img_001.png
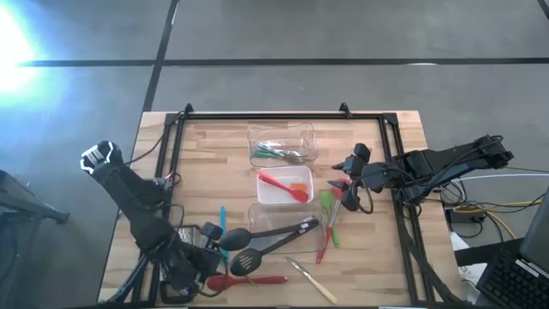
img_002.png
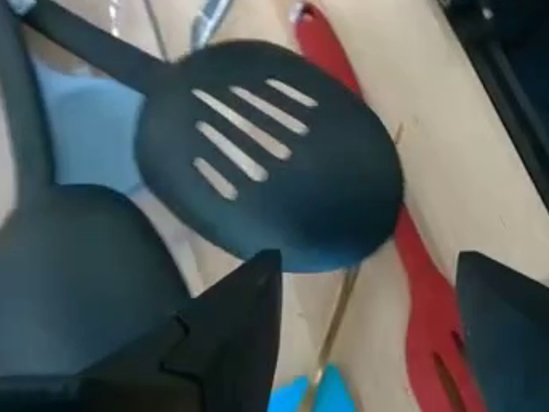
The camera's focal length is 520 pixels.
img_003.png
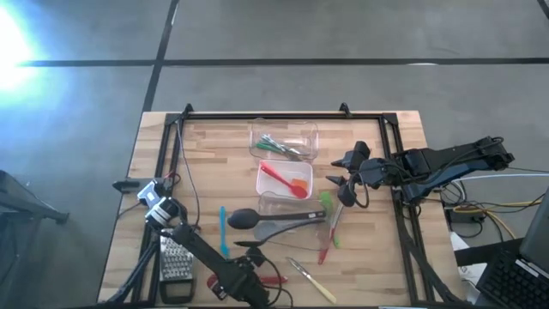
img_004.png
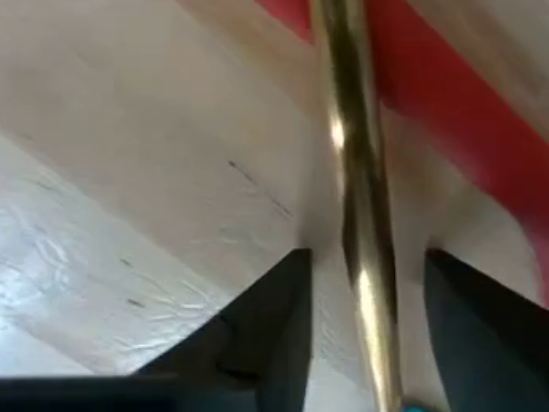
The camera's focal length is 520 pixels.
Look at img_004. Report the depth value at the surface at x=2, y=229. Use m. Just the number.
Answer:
0.108
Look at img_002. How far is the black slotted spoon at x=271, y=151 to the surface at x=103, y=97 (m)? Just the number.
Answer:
0.109
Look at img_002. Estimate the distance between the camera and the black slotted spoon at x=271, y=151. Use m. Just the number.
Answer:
0.153
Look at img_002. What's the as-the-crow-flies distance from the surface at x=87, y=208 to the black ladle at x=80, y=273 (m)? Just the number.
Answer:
0.023
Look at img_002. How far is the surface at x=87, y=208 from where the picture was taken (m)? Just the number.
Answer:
0.184
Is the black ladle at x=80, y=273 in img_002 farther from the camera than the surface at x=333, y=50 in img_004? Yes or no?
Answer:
Yes.
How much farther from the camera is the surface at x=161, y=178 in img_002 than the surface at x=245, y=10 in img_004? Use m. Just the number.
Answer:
0.092
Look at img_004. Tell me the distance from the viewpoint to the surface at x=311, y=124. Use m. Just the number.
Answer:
0.084
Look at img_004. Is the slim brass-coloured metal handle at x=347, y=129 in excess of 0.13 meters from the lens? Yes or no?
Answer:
No.
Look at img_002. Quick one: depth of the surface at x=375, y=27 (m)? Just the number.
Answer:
0.304
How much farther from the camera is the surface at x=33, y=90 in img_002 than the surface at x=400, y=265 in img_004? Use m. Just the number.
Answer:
0.136
